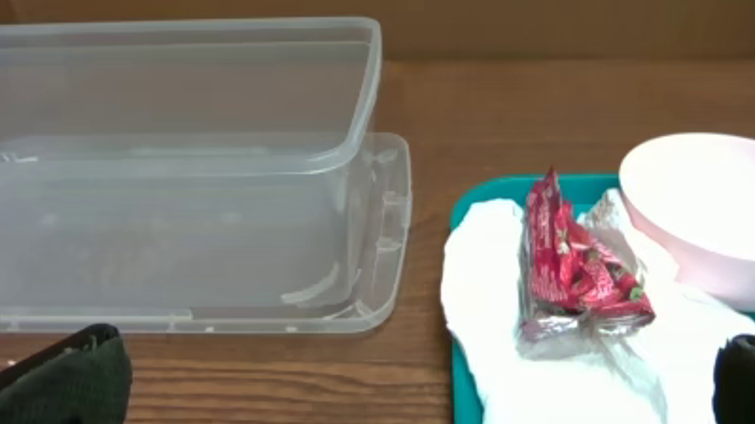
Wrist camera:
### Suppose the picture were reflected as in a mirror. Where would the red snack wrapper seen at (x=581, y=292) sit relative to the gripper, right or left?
left

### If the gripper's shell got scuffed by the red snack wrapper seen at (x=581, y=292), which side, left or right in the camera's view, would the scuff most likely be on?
right

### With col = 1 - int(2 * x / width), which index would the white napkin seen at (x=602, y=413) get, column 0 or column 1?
column 0

